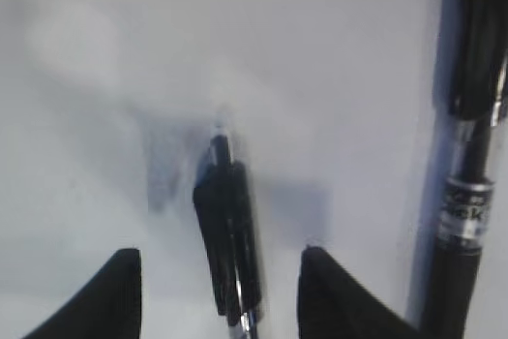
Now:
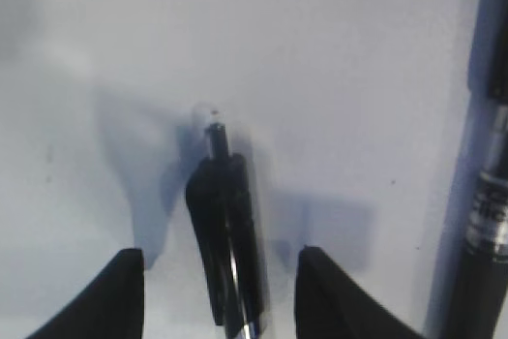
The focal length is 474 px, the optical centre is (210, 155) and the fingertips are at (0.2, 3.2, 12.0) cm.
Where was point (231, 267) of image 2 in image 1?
[233, 262]
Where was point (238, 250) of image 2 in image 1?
[239, 246]
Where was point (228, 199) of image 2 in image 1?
[230, 200]
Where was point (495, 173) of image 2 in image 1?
[459, 178]
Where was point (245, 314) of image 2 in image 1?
[244, 302]
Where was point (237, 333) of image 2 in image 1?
[238, 321]
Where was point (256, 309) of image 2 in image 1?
[255, 298]
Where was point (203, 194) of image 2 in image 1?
[208, 196]
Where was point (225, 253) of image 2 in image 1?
[227, 249]
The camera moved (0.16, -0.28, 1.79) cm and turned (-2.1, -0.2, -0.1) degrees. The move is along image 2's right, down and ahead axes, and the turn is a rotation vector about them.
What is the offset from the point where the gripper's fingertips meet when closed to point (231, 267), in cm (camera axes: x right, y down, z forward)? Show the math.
Same point in image 1: (233, 262)
Lens distortion: small
Without the rotation = (233, 262) rotated by (2.1, 0.2, 0.1) degrees = (234, 244)
Shift in y = 244 − 267 = -23 px
Pixels from centre = 244 − 155 = 89 px
Depth = (focal length × move down − pixels from centre × move ahead) ÷ shift = (474 × (-0.28) − 89 × 1.79) ÷ (-23) = (-132.72 − 159.31) ÷ (-23) = -292.03 ÷ (-23) = 12.7 cm
Right of the camera = (x − centre x) × depth ÷ focal length = (231 − 210) × 12.7 ÷ 474 = 0.6 cm
Down from the camera = (y − centre y) × depth ÷ focal length = (267 − 155) × 12.7 ÷ 474 = 3.0 cm
From the fingertips = (right, down, depth) − fingertips = (0.6, 3.0, 12.7) − (0.2, 3.2, 12.0) = (0.4, -0.2, 0.7) cm
Between the fingers? maybe
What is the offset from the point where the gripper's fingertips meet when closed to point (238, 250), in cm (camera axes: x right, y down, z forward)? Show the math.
Same point in image 1: (239, 246)
Lens distortion: small
Without the rotation = (239, 246) rotated by (2.1, 0.2, 0.1) degrees = (240, 228)
Shift in y = 228 − 250 = -22 px
Pixels from centre = 228 − 155 = 73 px
Depth = (focal length × move down − pixels from centre × move ahead) ÷ shift = (474 × (-0.28) − 73 × 1.79) ÷ (-22) = (-132.72 − 130.67) ÷ (-22) = -263.39 ÷ (-22) = 12.0 cm
Right of the camera = (x − centre x) × depth ÷ focal length = (238 − 210) × 12.0 ÷ 474 = 0.7 cm
Down from the camera = (y − centre y) × depth ÷ focal length = (250 − 155) × 12.0 ÷ 474 = 2.4 cm
From the fingertips = (right, down, depth) − fingertips = (0.7, 2.4, 12.0) − (0.2, 3.2, 12.0) = (0.5, -0.8, 0.0) cm
Between the fingers? yes
